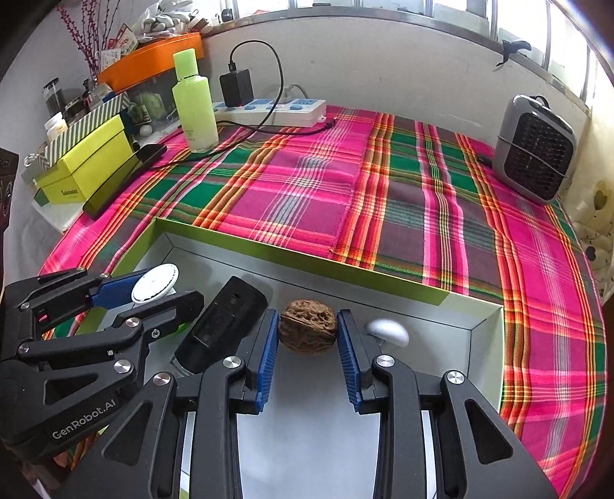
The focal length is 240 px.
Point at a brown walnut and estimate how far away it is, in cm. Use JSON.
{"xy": [307, 326], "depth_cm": 11.0}
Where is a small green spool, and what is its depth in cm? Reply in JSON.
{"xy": [155, 283], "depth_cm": 11.7}
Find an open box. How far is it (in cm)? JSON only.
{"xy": [307, 258], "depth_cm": 12.6}
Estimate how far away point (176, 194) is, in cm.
22.9
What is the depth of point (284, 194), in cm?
21.3
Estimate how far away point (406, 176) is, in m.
0.225
